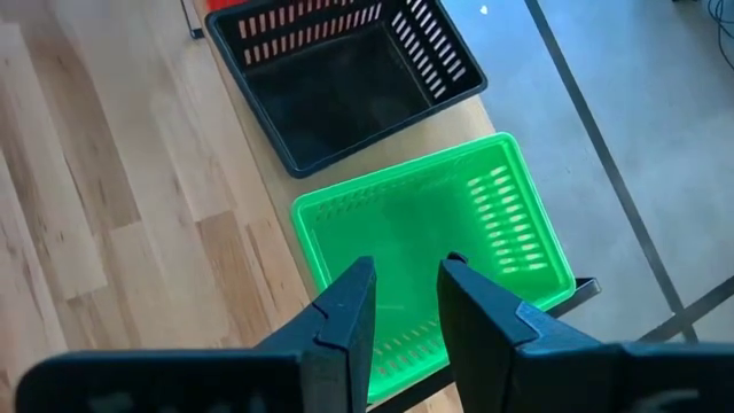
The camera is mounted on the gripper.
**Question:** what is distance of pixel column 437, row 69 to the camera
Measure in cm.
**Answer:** The depth is 28.6 centimetres.

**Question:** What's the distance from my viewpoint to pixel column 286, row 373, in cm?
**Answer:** The camera is 3.4 centimetres from pixel column 286, row 373.

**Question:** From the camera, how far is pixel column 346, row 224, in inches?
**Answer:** Somewhere near 10.2 inches.

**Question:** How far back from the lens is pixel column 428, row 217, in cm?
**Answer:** About 28.3 centimetres from the camera.

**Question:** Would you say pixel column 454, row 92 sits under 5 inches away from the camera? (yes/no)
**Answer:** no

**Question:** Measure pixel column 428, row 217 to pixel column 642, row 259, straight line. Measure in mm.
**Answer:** Approximately 1904 millimetres.

